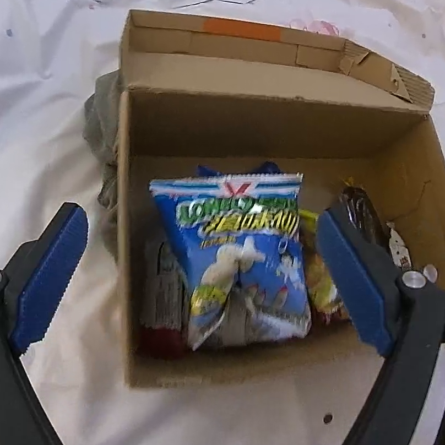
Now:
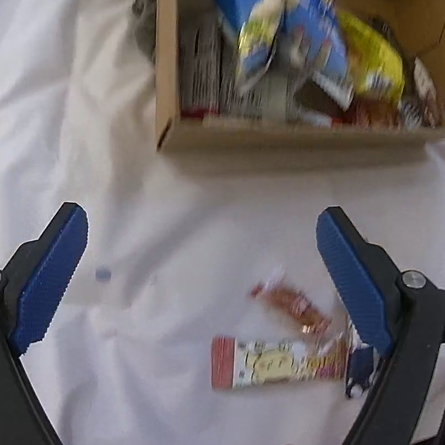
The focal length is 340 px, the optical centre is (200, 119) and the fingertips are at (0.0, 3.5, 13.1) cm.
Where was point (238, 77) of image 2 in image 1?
[191, 331]
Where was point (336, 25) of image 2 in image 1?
[297, 257]
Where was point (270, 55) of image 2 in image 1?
[224, 307]
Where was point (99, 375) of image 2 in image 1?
out of view
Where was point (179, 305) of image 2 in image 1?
out of view
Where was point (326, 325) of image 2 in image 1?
out of view
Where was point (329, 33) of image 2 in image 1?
[287, 277]
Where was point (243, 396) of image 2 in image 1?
out of view
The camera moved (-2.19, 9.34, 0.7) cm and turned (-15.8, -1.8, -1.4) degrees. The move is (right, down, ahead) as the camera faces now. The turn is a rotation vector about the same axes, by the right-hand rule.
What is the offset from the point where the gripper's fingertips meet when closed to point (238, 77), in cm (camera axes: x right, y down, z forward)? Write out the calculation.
Match in image 1: (191, 331)
Lens distortion: too large to triangulate
Depth by eye ≈ 18.5 cm
Right of the camera = (x − centre x) × depth / focal length = (238 − 200) × 18.5 / 340 = 2.1 cm
Down from the camera = (y − centre y) × depth / focal length = (77 − 119) × 18.5 / 340 = -2.3 cm
From the fingertips = (right, down, depth) − fingertips = (2.1, -2.3, 18.5) − (0.0, 3.5, 13.1) = (2.1, -5.8, 5.4) cm
Between the fingers? no
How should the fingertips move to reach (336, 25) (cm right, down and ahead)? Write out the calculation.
Match in image 1: (297, 257)
Lens distortion: too large to triangulate
Depth by eye ≈ 20.2 cm
Right of the camera ≈ 8.8 cm
Down from the camera ≈ -6.1 cm
From the fingertips = (right, down, depth) − fingertips = (8.8, -6.1, 20.2) − (0.0, 3.5, 13.1) = (8.8, -9.6, 7.1) cm
Between the fingers? no
